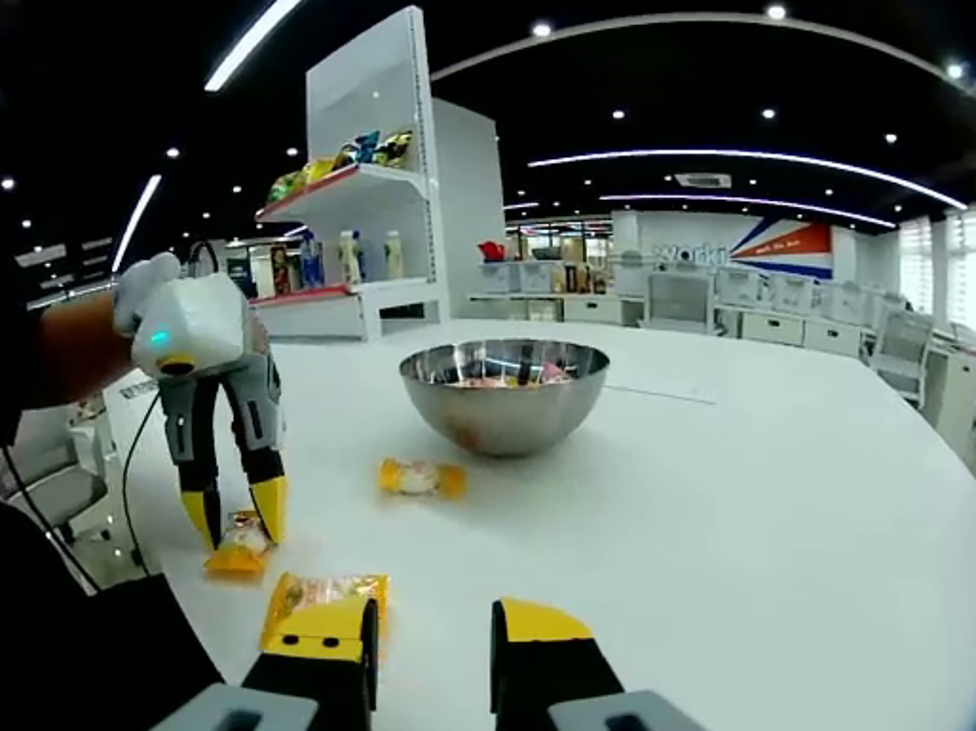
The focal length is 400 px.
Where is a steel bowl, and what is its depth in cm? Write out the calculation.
Pixel: (515, 420)
Opposite edges: (412, 398), (595, 398)
Size in the image = 595 - 412 = 183 px
Physical size ≈ 15.2 cm
Distance = focal length · physical size / size in the image = 400 · 15.2 / 183 = 33.2 cm
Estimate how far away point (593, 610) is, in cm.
18.7
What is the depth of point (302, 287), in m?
1.421
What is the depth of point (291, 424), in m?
0.520
